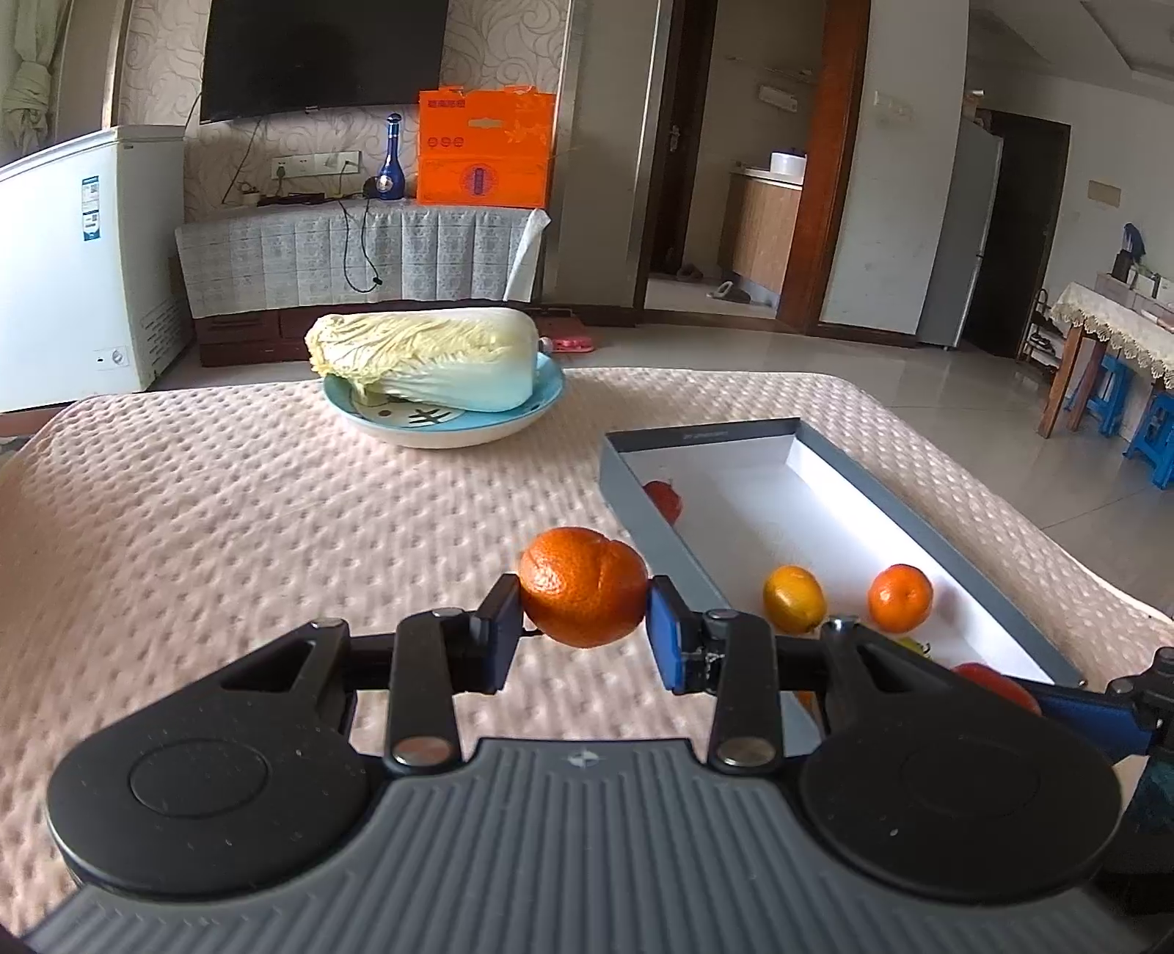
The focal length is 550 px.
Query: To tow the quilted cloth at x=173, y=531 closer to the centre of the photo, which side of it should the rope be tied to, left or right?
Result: right
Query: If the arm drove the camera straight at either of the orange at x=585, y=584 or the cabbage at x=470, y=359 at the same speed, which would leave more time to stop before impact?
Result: the cabbage
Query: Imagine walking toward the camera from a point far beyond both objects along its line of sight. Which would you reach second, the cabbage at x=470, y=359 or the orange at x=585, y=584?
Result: the orange
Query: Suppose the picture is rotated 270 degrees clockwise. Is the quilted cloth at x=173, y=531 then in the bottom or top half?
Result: bottom
